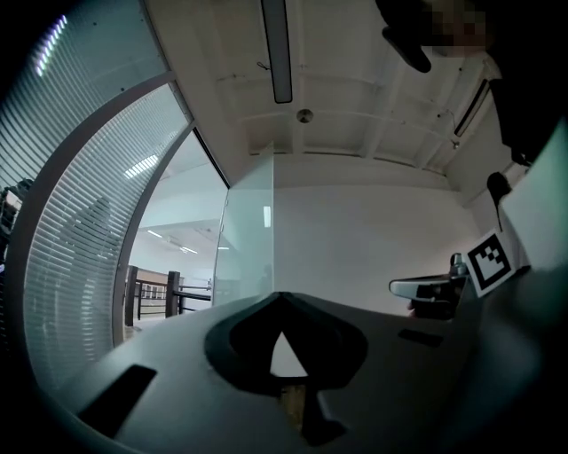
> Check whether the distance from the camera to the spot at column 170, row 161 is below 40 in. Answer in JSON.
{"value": false}
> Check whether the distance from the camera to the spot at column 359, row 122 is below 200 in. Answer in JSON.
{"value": true}
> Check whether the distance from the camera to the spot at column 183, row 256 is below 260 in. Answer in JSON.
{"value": true}
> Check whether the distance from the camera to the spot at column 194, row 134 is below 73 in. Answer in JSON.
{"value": true}
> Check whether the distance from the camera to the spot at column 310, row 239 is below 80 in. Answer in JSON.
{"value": true}
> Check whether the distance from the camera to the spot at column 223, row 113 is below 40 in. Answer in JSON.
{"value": false}
